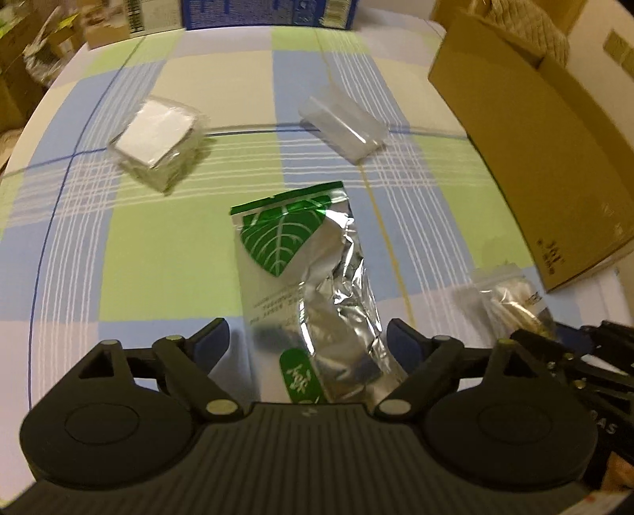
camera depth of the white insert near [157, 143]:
20 centimetres
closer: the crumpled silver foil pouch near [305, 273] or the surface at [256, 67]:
the crumpled silver foil pouch near [305, 273]
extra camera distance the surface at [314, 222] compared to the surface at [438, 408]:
9 centimetres
